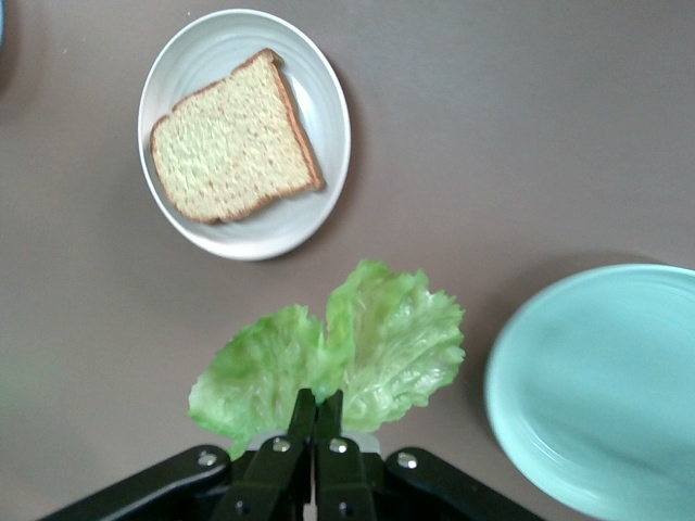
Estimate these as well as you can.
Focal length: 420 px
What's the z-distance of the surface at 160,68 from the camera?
approx. 0.354 metres
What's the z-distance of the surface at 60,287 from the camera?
approx. 0.475 metres
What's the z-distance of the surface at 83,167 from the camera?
approx. 0.430 metres
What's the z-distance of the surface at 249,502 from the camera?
approx. 0.088 metres
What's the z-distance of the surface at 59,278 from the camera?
approx. 0.473 metres
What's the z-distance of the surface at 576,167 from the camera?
approx. 0.297 metres
